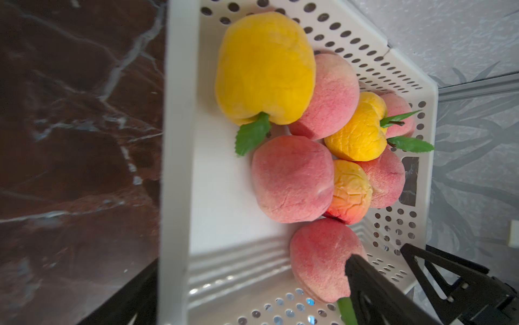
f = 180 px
Is the white perforated basket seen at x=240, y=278 further left than the gripper is? Yes or no?
yes

Suppose you drive the end effector forward by 0.028 meters. Would you still come up short of the pink peach seen at x=325, y=243? Yes or no?
yes

How far ahead along the tool axis is the white perforated basket from the TCP (m)? Leave out the unit.
0.053

For the white perforated basket, give the up-or-down offset from the gripper's boresight in the wrist image. (in m) Leave out the unit. Positive means up.
-0.095

